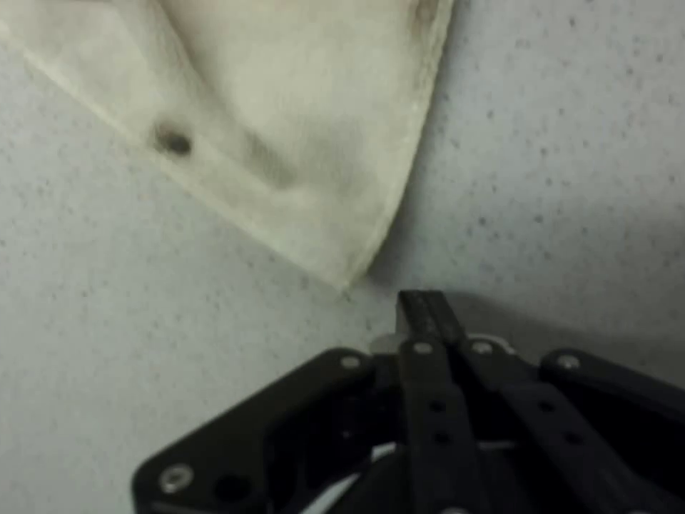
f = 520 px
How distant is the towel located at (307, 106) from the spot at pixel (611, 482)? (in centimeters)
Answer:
13.0 cm.
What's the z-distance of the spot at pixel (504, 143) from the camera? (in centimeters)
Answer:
16.2 cm.
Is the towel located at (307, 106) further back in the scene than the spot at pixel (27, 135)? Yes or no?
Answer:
No.
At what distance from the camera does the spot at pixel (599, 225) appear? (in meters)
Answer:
0.167 m.
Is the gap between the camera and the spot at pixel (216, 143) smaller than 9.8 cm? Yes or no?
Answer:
No.
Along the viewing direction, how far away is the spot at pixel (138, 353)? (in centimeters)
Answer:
22.2 cm.
